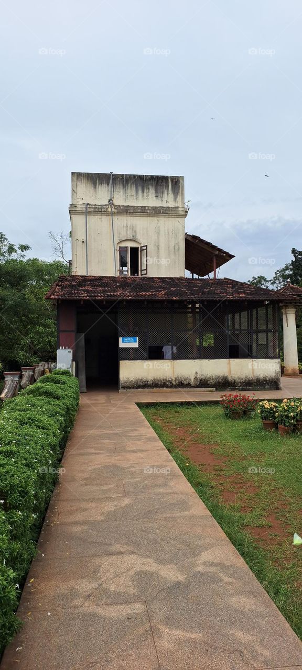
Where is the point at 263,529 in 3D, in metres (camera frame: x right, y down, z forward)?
(1.04, 1.80, 4.01)

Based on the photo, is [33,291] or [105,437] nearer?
[105,437]

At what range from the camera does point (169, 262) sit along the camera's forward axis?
63.7 feet

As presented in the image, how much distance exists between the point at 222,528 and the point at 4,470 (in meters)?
2.02

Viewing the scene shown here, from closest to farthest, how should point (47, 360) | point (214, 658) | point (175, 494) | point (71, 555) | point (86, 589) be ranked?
point (214, 658) → point (86, 589) → point (71, 555) → point (175, 494) → point (47, 360)

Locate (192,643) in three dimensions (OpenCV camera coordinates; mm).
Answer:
(221, 1633, 2307)

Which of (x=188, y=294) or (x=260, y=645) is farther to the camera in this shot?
(x=188, y=294)

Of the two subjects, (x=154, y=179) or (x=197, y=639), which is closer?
(x=197, y=639)

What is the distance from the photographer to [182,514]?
161 inches

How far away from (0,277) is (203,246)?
9.93 metres

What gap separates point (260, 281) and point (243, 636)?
44.0 metres

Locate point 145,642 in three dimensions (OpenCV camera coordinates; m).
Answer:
(-0.03, 1.63, 2.30)

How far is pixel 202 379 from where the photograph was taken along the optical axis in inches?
584

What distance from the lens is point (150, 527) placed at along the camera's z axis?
12.5ft

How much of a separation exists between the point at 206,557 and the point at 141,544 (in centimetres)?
54

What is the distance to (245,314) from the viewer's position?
16.0 m

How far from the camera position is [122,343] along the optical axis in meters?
14.4

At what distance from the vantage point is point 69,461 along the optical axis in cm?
602

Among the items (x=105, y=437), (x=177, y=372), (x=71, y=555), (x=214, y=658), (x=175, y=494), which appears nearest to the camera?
(x=214, y=658)

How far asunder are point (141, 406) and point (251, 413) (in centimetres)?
321

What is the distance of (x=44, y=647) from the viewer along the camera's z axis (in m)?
2.29

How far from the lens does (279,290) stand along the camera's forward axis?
78.5ft

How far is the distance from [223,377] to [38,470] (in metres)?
11.8
